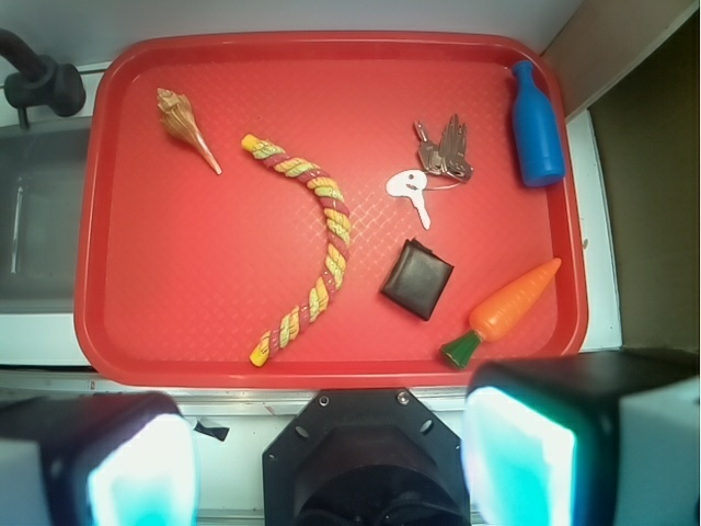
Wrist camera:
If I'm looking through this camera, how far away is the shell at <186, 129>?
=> I'd say 29.7 cm.
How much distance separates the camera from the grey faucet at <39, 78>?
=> Roughly 28.9 cm from the viewpoint.
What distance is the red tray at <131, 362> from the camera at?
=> 28.9 cm.
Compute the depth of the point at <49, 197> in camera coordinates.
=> Roughly 31.6 cm from the viewpoint.
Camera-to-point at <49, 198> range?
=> About 31.6 cm from the camera.
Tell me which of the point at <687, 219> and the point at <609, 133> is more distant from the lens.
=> The point at <609, 133> is more distant.
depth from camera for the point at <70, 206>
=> It's about 31.5 cm away.
